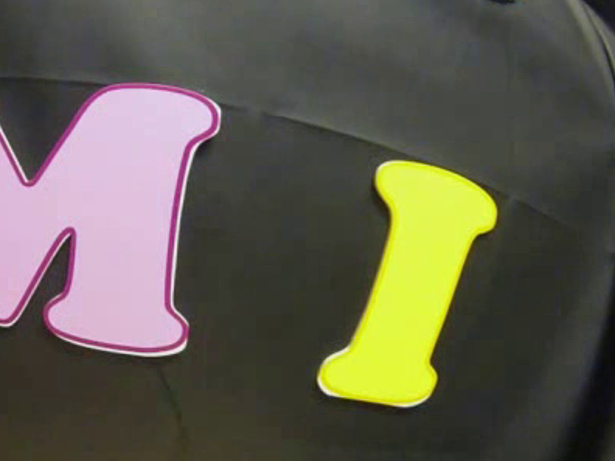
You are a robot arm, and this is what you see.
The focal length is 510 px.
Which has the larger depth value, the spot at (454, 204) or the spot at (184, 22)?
The spot at (454, 204)
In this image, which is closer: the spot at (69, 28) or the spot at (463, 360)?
The spot at (69, 28)
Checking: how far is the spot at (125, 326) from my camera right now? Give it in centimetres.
49 cm
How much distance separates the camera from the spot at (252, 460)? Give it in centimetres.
56 cm
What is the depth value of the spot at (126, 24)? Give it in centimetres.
48 cm
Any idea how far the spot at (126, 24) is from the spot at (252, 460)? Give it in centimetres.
59 cm
